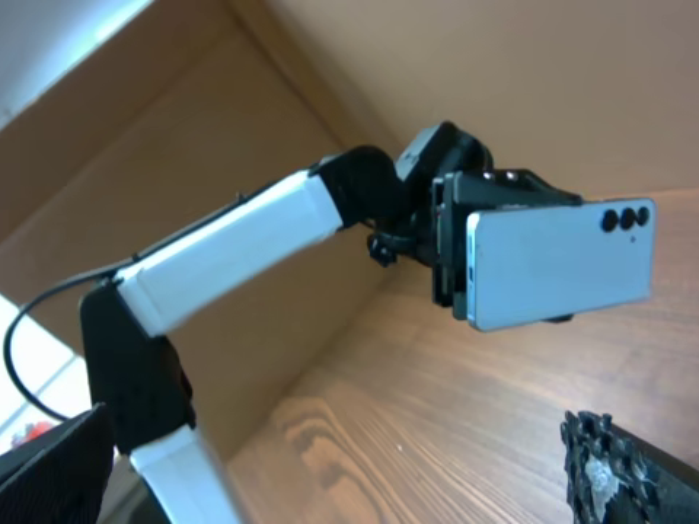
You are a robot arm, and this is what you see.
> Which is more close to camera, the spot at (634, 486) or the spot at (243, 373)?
the spot at (634, 486)
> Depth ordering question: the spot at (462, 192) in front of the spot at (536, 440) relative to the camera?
yes
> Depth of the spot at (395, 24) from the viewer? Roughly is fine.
83 centimetres
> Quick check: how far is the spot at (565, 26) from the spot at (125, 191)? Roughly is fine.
79 centimetres
